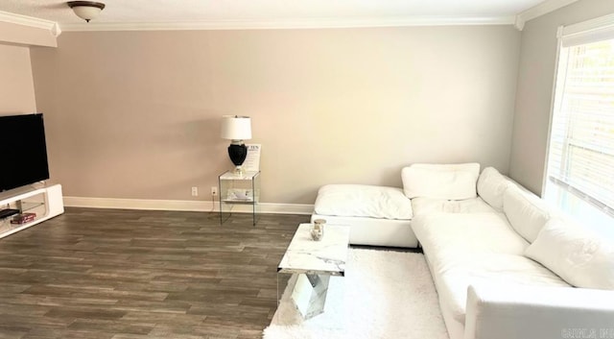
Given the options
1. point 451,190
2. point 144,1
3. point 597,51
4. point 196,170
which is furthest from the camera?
point 196,170

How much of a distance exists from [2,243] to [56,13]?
2443 millimetres

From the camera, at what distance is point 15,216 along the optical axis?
15.4 feet

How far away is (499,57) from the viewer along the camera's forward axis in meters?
4.55

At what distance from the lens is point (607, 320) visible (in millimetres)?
1916

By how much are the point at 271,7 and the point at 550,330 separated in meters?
3.43

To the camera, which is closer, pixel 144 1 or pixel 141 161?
pixel 144 1

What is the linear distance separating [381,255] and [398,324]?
45.6 inches

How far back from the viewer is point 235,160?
15.9ft

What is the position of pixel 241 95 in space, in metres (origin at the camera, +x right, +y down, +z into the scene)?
(-0.80, -0.90, 5.00)

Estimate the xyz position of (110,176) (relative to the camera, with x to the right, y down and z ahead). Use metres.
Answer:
(-2.58, 0.09, 5.38)

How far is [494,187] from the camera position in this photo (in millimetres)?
4082

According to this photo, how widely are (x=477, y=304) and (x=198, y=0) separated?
10.7 ft

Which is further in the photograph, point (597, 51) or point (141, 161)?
point (141, 161)

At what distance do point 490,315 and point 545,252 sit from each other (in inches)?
40.6

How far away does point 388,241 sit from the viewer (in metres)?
4.10

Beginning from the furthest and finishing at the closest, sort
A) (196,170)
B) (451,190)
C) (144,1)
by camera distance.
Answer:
1. (196,170)
2. (451,190)
3. (144,1)

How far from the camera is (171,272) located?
3.56 m

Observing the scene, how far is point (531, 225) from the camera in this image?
315cm

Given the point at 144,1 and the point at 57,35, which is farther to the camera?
the point at 57,35

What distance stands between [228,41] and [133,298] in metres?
3.09

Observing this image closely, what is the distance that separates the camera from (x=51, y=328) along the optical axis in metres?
2.74

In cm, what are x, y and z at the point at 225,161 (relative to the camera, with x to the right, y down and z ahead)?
(-102, -10, 515)
